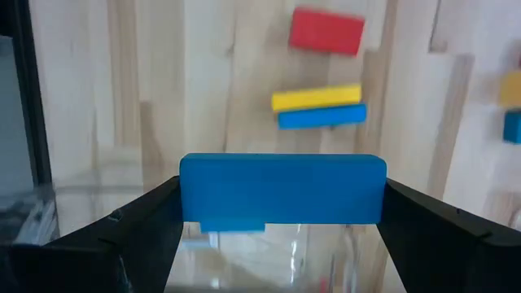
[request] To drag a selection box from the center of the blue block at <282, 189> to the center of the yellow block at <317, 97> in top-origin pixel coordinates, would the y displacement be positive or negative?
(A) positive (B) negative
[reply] (B) negative
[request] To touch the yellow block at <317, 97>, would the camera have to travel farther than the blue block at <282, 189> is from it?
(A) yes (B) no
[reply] (A) yes
